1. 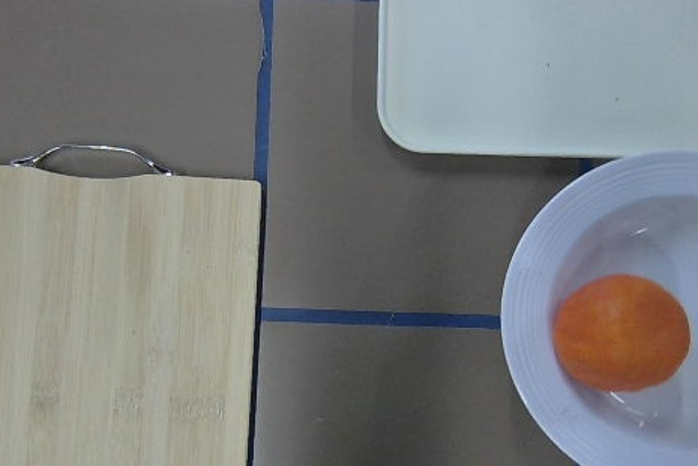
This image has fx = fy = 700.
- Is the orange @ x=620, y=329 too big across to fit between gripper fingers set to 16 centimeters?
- No
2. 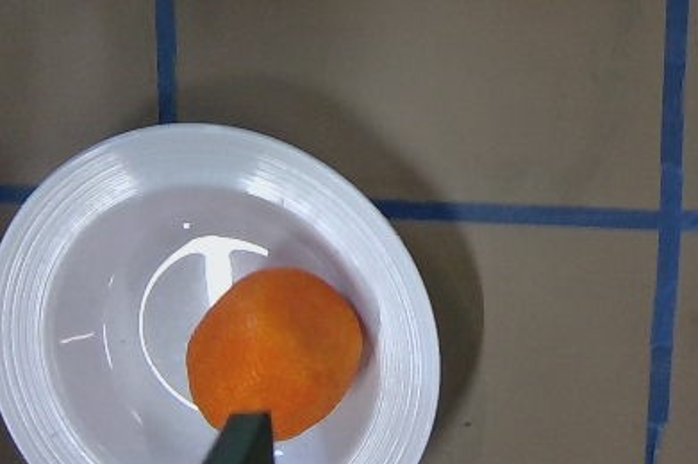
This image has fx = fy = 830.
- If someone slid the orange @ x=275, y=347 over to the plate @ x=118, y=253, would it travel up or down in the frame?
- Up
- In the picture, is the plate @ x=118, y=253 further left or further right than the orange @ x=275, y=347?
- Left
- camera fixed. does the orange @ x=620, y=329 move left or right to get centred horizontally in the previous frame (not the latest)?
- Left
